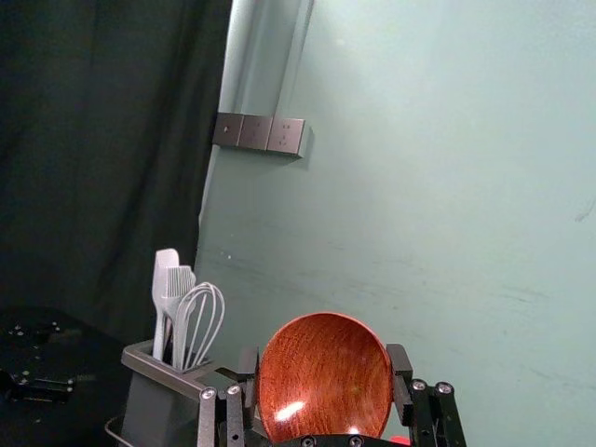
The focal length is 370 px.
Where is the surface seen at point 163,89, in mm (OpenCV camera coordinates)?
(-335, -337, 912)

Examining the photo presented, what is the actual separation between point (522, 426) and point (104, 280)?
961mm

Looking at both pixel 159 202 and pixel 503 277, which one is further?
pixel 159 202

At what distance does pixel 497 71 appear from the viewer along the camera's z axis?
745 millimetres

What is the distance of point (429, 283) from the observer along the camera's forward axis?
0.776m

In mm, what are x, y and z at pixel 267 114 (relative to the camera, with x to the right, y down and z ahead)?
(-78, -291, 966)

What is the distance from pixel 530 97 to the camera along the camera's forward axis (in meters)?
0.719

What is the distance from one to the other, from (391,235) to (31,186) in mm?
770

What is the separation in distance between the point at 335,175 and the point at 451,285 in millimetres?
354

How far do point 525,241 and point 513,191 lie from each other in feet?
0.333

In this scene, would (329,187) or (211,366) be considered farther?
(329,187)

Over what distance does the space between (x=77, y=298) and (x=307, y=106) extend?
72.7 centimetres

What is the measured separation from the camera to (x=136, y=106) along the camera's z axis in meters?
0.873

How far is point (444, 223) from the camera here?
0.771 m

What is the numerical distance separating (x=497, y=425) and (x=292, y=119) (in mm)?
783

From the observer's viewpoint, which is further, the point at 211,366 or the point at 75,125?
the point at 75,125

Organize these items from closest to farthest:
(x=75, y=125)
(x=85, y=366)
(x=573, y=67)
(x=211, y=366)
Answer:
(x=211, y=366) < (x=85, y=366) < (x=573, y=67) < (x=75, y=125)

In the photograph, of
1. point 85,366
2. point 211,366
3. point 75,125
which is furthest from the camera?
point 75,125

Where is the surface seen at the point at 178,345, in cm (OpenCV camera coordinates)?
(-11.9, 12.1, 36.5)

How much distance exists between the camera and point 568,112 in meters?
0.691

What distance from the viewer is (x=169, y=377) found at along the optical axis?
1.080 feet

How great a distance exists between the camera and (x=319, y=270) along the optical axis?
2.885 feet

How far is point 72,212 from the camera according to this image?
0.820 meters
